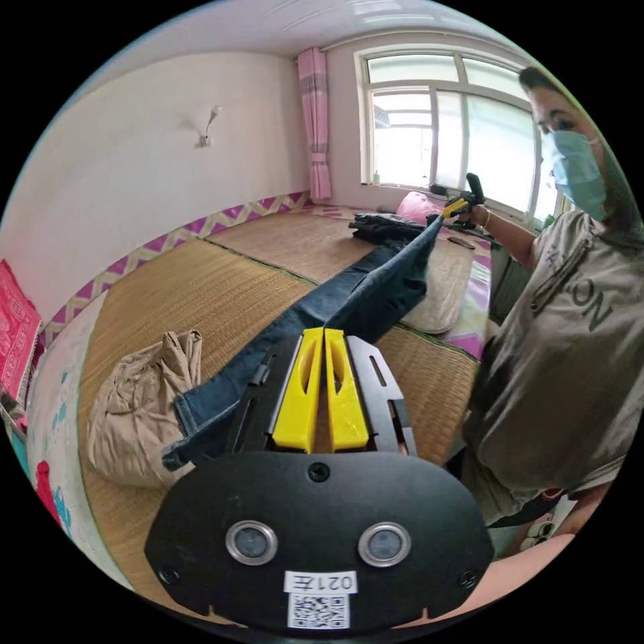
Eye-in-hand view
Q1. Report the depth value at the surface at <404, 335>. (Unit: centimetres)
A1. 44.3

Q2. Is the surface at <284, 249> nearer to the camera than the surface at <270, 193>, or the other way round?
A2. surface at <284, 249>

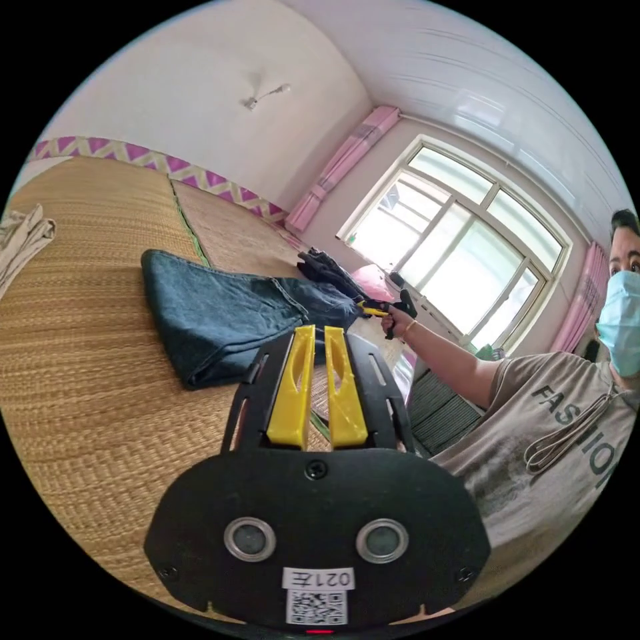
Q3. Report the depth value at the surface at <280, 207>. (Unit: centimetres)
A3. 201.8

Q4. Is the surface at <295, 253> nearer to the camera than the surface at <447, 280>, or the other way round?
A4. surface at <295, 253>

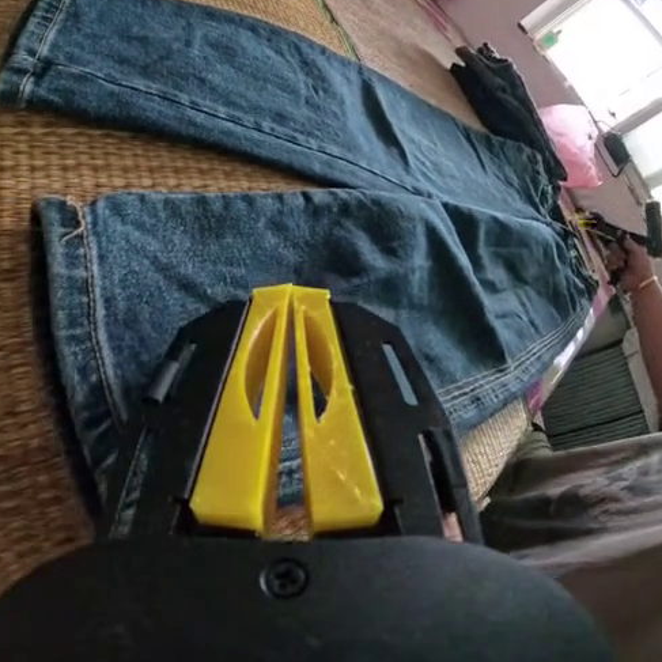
Q5. Report the depth value at the surface at <465, 40>. (Unit: centimetres)
A5. 151.1

Q6. Is the surface at <392, 50> nearer to the camera than the surface at <545, 477>, or the other way round?
A6. surface at <545, 477>

